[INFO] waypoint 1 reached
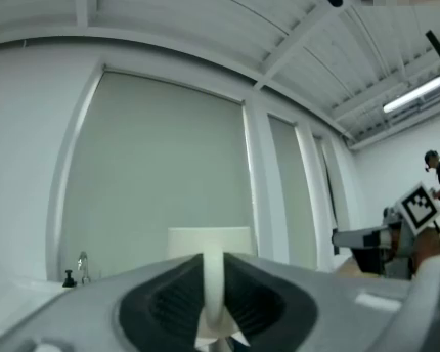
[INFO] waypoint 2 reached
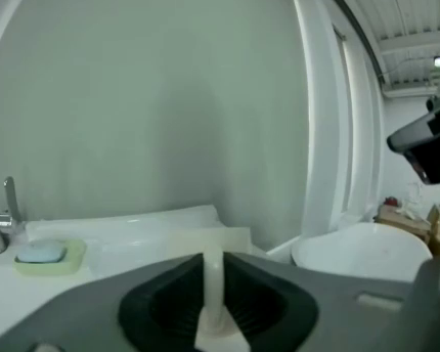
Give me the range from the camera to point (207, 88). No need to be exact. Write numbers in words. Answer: Fifty-one centimetres.
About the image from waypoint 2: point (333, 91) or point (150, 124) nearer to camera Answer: Point (150, 124).
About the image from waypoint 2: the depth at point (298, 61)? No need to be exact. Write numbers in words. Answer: Eighty-two centimetres.
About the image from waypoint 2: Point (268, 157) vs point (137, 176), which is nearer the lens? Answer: Point (137, 176).
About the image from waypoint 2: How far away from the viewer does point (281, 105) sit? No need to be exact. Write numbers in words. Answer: Seventy-three centimetres.
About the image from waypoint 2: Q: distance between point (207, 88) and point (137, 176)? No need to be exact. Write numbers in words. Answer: Thirty-nine centimetres.
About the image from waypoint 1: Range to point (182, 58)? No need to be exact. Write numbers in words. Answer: One hundred fifty-four centimetres.
